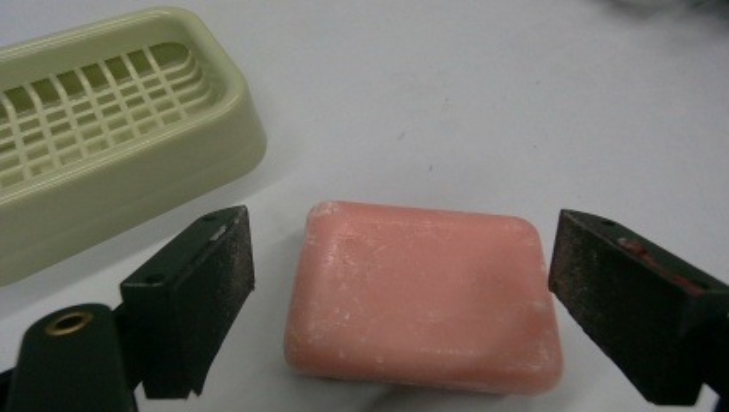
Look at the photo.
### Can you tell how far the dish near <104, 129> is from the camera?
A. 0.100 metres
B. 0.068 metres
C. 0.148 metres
C

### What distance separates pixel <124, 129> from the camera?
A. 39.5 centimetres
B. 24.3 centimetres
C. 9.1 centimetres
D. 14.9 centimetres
D

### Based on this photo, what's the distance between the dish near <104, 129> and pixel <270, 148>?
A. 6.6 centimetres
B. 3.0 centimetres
A

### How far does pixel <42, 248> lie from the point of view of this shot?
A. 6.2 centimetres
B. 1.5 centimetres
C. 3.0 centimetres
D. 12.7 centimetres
D

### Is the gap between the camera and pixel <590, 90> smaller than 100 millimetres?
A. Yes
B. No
B

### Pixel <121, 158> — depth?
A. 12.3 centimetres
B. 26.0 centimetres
A

